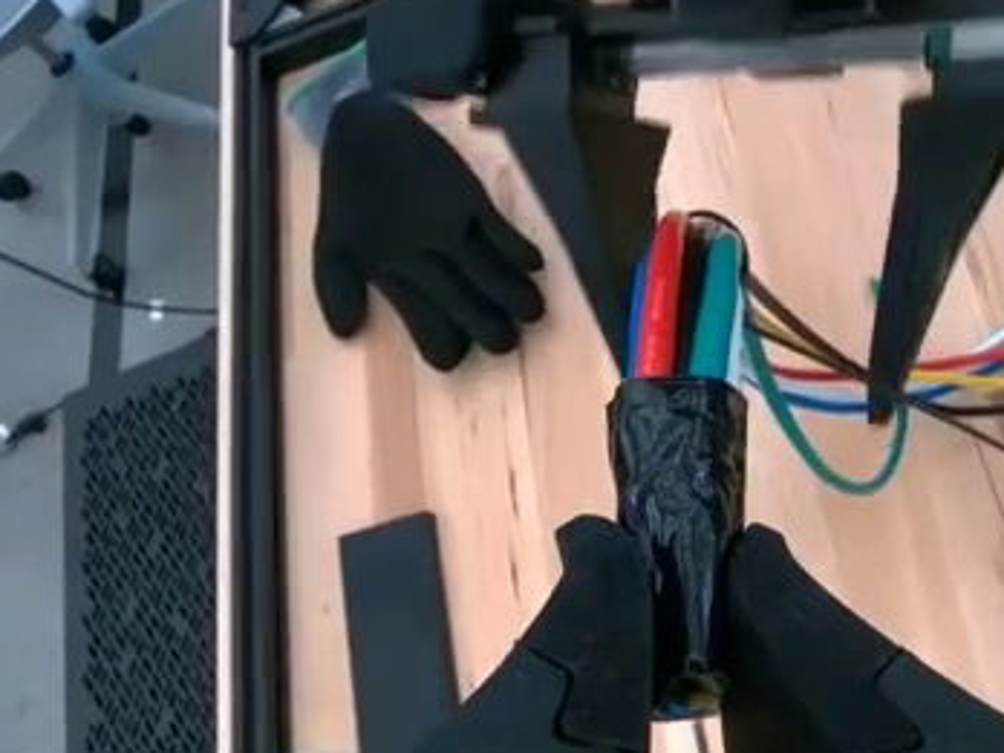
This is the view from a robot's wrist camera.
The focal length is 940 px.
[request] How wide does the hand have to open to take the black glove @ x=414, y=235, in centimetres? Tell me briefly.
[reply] The span of the black glove @ x=414, y=235 from edge to edge is 11.0 centimetres.
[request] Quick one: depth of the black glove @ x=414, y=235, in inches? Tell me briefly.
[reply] In this image, the depth of the black glove @ x=414, y=235 is roughly 19.9 inches.
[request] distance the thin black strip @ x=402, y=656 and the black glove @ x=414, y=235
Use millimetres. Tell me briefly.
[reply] distance from the thin black strip @ x=402, y=656 to the black glove @ x=414, y=235 is roughly 221 millimetres
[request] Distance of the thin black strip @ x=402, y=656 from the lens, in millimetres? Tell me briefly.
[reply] In this image, the depth of the thin black strip @ x=402, y=656 is roughly 442 millimetres.
